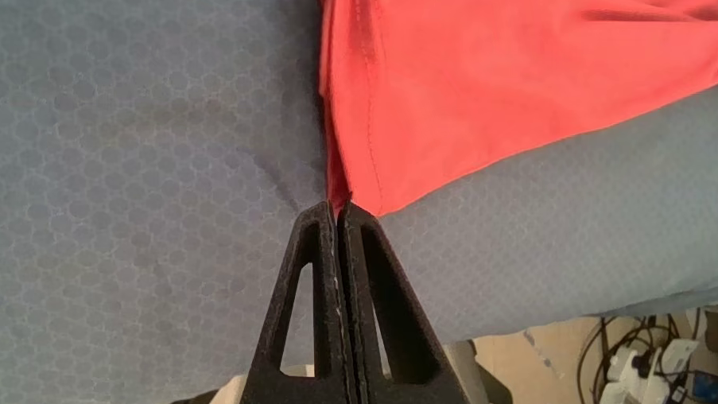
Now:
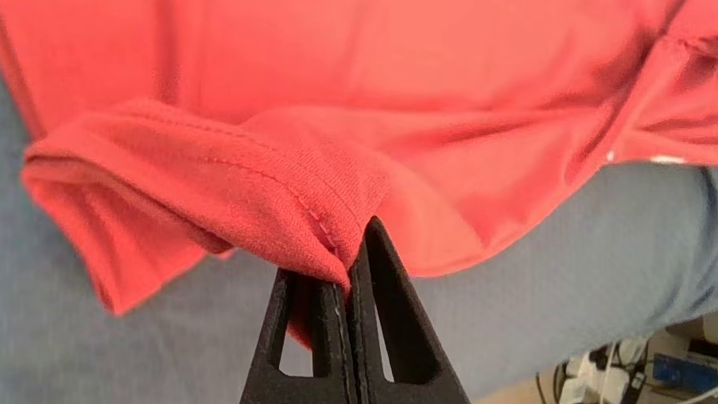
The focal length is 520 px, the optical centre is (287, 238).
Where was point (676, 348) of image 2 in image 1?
[717, 367]
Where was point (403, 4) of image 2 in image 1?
out of view
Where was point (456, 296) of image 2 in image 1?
[601, 182]
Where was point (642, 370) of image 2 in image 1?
[682, 384]
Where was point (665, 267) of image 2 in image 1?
out of view
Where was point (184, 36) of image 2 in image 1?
out of view
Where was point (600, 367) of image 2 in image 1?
[642, 375]
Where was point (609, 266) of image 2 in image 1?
out of view
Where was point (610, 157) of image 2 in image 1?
out of view
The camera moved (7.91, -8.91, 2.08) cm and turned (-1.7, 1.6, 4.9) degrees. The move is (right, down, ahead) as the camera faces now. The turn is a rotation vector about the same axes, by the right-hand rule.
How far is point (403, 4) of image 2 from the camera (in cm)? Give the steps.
Same point in image 1: out of view, so can't triangulate
Estimated depth ≈ 25.9 cm
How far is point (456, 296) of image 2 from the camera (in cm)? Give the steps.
Same point in image 1: (601, 182)
Lens distortion: small
With the camera's turn undone = (601, 182) rotated by (1.7, -1.6, -4.9) degrees = (576, 142)
Disparity in y = 142 − 296 = -154 px
Pixels from centre = 142 − 238 = -96 px
Depth = (focal length × move down − pixels from centre × move ahead) ÷ disparity = (520 × (-8.91) − (-96) × 2.08) ÷ (-154) = (-4633.2 − (-199.68)) ÷ (-154) = -4433.52 ÷ (-154) = 28.8 cm
